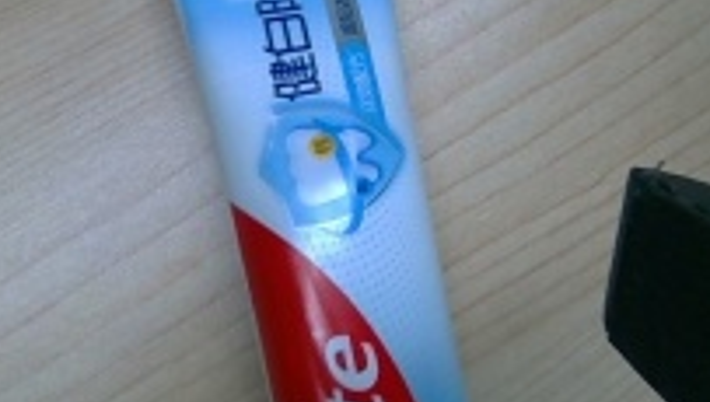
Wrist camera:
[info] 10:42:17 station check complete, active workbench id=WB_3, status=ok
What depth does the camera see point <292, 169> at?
I'd say 159 millimeters.
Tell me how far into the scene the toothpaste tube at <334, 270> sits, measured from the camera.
About 157 millimeters from the camera.
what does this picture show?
it's a close view of a blue and red toothpaste tube lying on a light wood-grain surface, with something black at the right edge.
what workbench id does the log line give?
the workbench id is WB_3.
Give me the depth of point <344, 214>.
That's 159 millimeters.
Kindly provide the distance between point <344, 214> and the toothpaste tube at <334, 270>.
12 millimeters or so.
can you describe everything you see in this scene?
a light blue tube with a red section, dark chinese characters and a tooth picture lies on a pale wood-grain surface. a black object pokes in from the right edge. the tube runs out of view at the top and bottom.
